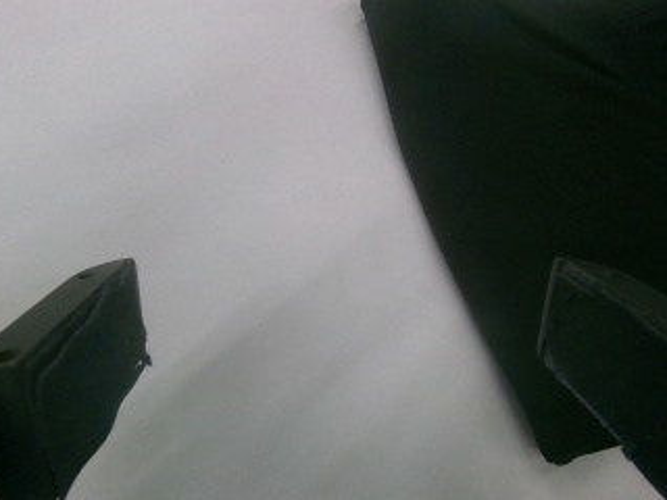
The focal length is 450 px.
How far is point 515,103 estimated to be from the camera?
0.190 m

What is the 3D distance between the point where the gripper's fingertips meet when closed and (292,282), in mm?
37

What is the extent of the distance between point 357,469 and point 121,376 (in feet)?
0.253

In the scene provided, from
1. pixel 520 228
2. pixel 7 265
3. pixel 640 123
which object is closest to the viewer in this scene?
pixel 7 265

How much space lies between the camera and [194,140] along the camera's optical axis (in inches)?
6.47

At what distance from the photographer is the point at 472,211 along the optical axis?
16.5 cm

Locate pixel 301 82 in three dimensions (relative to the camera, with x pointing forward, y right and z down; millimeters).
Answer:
(184, -14, -69)

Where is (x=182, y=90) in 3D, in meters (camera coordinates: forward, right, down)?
(0.173, -0.059, -0.063)

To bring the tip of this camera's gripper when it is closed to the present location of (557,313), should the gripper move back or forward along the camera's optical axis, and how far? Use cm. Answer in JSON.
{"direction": "back", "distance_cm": 2.2}

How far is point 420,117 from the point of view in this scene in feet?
0.588

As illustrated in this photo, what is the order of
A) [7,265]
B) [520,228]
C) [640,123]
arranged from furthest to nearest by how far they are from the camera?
[640,123]
[520,228]
[7,265]

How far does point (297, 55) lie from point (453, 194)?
0.088 metres

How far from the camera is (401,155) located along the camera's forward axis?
0.583 feet

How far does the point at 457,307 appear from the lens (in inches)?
6.12

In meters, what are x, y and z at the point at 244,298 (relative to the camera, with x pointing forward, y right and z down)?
(0.143, -0.029, 0.016)

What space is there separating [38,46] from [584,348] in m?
0.208

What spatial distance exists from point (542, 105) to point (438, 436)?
0.452 feet

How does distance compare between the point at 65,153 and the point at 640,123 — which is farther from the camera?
the point at 640,123

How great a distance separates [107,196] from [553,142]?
0.168 m

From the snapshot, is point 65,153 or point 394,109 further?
point 394,109

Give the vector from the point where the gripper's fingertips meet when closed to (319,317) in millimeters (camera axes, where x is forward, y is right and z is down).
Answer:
(32, -4, 14)

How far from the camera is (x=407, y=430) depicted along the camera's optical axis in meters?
0.136

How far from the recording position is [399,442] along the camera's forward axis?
134 mm

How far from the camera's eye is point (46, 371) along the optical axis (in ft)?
0.191

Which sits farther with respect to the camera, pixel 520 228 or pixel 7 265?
pixel 520 228

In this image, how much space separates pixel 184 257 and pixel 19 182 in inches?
2.50

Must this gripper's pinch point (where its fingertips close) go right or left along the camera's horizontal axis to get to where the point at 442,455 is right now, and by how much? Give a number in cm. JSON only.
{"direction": "right", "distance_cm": 3.2}
